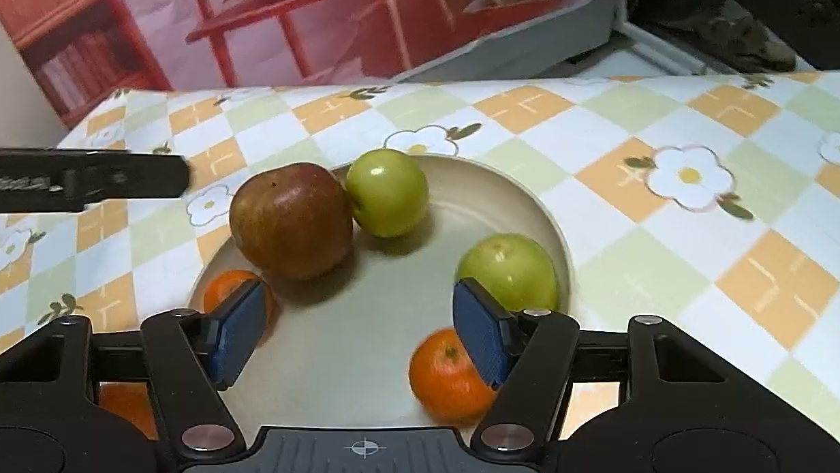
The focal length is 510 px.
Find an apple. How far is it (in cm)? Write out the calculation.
Location: (383, 182)
Opposite edges: (375, 149), (401, 234)
Size in pixels = √((401 − 375)² + (234 − 149)²) = 89 px
Real size ≈ 4.8 cm
Distance from the camera = focal length × real size / size in pixels = 510 × 4.8 / 89 = 27.5 cm
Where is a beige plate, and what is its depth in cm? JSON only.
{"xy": [331, 364], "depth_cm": 23.5}
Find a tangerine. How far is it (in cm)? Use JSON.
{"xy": [444, 379], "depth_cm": 18.3}
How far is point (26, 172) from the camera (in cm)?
14.2
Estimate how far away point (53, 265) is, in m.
0.372
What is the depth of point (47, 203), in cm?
15.0
